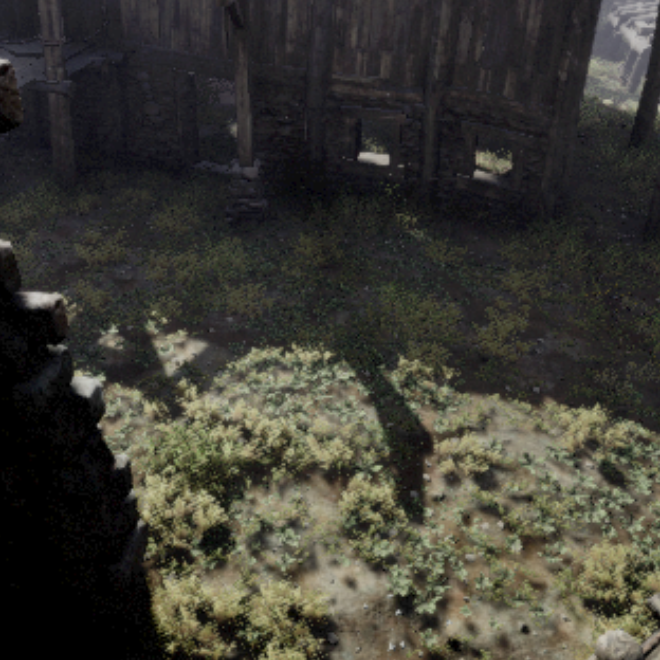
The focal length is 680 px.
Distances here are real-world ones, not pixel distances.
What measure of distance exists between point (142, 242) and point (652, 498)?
9324 mm

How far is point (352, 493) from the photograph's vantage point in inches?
330

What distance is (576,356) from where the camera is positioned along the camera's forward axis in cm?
1082

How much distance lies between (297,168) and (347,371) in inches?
246

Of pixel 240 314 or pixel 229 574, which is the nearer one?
pixel 229 574

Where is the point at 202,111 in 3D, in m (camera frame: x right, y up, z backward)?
(-3.72, 6.37, -18.81)

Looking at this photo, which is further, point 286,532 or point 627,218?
point 627,218

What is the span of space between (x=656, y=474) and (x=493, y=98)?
7349 millimetres

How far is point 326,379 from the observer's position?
33.1ft

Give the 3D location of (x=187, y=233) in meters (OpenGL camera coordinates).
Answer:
(-2.89, 1.97, -13.29)

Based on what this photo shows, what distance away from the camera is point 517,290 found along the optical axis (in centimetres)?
1199

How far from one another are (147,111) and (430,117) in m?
6.52

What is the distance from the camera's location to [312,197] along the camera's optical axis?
14716mm

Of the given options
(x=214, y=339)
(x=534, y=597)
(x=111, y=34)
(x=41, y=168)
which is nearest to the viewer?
(x=534, y=597)

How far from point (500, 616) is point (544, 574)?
0.77 meters

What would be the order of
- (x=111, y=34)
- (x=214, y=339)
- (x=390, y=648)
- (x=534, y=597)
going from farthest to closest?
(x=111, y=34) > (x=214, y=339) > (x=534, y=597) > (x=390, y=648)

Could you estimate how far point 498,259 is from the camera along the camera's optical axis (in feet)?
42.6

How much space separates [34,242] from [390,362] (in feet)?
24.4

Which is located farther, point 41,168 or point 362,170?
point 41,168

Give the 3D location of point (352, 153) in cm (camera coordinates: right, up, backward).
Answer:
(45, 382, -1423)

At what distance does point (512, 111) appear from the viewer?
12860 mm

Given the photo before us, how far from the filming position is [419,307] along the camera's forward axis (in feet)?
37.4

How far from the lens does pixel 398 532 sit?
8.20m
